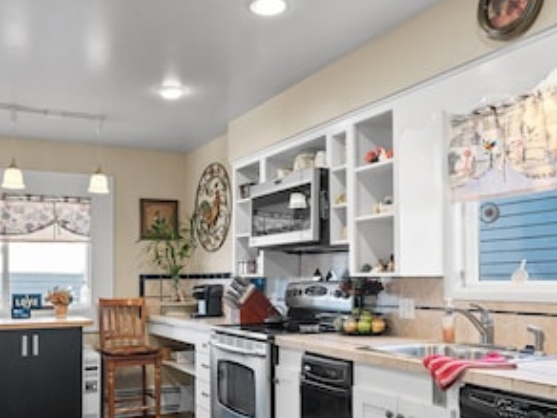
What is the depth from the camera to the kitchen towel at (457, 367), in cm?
206.4
